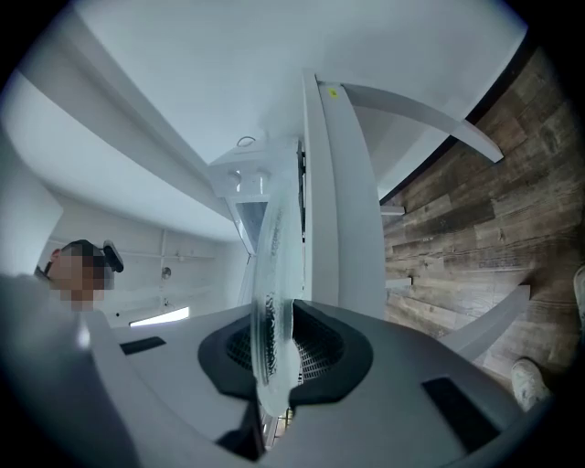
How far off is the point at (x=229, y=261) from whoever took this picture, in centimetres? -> Close to 331.2 centimetres.
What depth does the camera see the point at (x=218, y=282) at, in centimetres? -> The depth is 321.9 centimetres.
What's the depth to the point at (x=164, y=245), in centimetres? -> Its depth is about 183.5 centimetres.
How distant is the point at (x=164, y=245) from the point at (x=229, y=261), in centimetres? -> Somewhere around 166.1 centimetres.
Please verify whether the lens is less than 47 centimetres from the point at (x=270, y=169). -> Yes
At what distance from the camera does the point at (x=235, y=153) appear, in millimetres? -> The depth is 344 millimetres.
